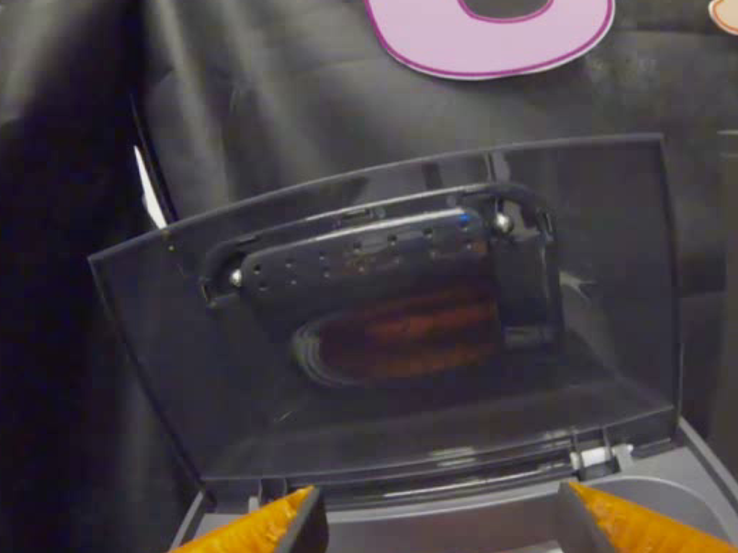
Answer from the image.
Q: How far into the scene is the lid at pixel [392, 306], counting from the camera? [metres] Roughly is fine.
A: That's 0.26 m.
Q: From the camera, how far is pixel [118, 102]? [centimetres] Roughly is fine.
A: 41 cm or so.
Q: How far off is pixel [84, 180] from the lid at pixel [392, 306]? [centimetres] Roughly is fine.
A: My estimate is 33 cm.
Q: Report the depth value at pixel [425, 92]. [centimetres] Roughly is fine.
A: That's 44 cm.
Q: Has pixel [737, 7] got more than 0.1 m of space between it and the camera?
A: Yep.
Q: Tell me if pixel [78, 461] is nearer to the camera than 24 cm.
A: Nope.
